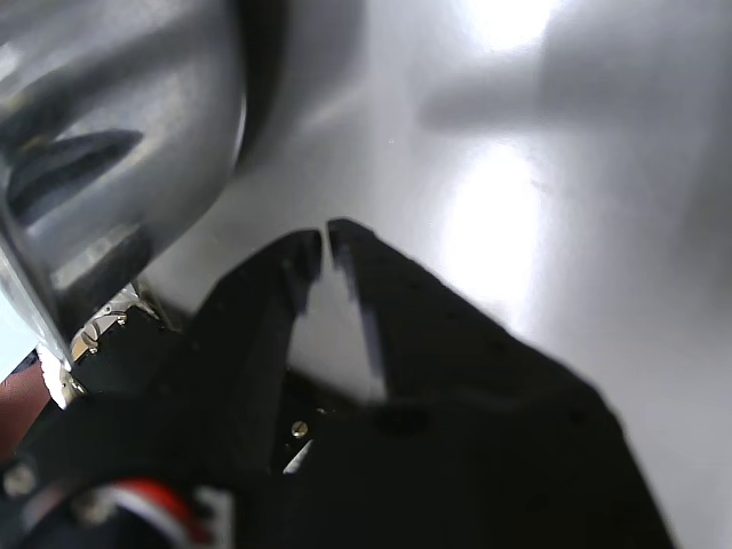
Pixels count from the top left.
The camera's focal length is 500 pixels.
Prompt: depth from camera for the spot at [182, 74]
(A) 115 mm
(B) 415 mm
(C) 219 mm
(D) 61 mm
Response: A

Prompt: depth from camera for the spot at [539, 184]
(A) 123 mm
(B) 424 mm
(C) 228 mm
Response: A

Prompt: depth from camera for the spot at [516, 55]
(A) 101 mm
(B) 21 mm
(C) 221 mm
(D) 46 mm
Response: A

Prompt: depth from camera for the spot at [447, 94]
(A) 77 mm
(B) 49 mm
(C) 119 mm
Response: C

